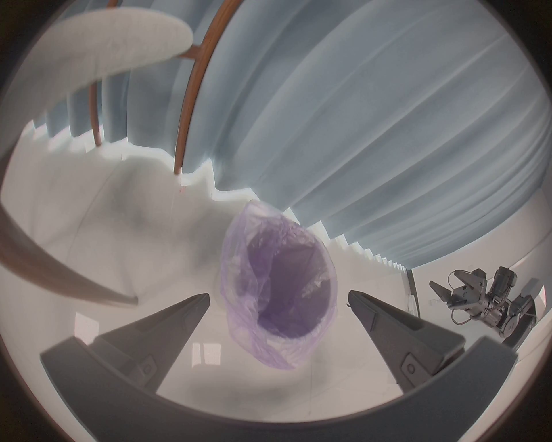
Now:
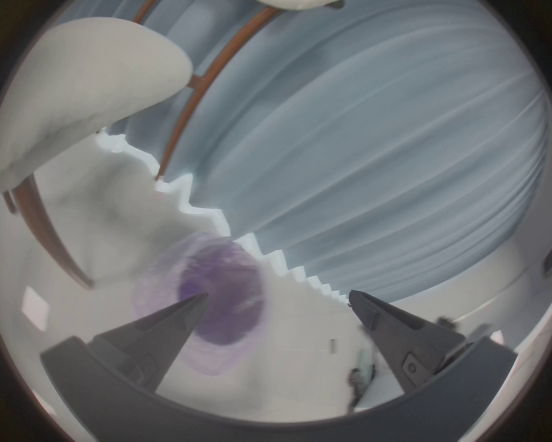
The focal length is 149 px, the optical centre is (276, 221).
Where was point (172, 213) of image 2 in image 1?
[204, 204]
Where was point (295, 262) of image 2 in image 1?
[338, 231]
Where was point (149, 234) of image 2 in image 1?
[184, 233]
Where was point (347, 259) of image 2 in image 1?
[392, 218]
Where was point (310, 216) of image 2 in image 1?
[354, 176]
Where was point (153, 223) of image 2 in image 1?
[186, 220]
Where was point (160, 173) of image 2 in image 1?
[179, 166]
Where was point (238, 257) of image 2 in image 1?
[295, 236]
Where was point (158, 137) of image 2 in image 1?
[166, 129]
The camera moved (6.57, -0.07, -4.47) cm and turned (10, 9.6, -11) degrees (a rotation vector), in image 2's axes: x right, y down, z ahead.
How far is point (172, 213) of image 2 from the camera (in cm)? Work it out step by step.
Same point in image 1: (204, 204)
Lens distortion: too large to triangulate
Depth ≈ 48.5 cm
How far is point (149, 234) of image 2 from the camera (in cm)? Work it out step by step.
Same point in image 1: (184, 233)
Lens distortion: too large to triangulate
Depth ≈ 38.8 cm
